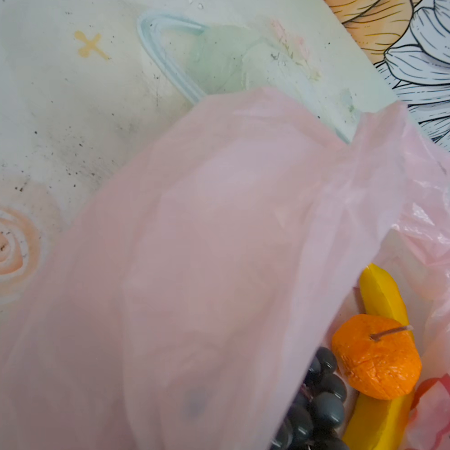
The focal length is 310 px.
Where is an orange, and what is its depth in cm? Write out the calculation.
Location: (372, 343)
Endpoints: (345, 372), (412, 339)
Size in pixels = √((412 - 345)² + (372 - 339)²) = 75 px
Real size ≈ 5.2 cm
Depth = focal length · real size / size in pixels = 310 · 5.2 / 75 = 21.5 cm
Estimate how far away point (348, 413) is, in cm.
23.4
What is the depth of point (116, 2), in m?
0.219
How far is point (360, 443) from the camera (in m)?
0.211
